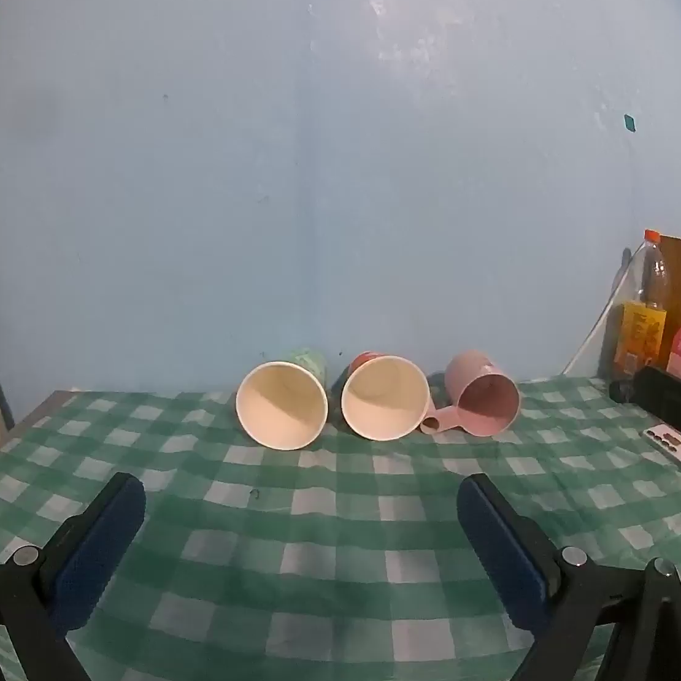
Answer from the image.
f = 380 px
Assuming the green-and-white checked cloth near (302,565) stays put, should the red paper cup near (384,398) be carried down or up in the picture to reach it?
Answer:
Down.
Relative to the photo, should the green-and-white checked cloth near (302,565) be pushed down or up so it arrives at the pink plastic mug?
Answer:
Up.
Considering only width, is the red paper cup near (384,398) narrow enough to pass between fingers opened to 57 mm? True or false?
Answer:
False.
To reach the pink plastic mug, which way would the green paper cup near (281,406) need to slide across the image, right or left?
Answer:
Right.
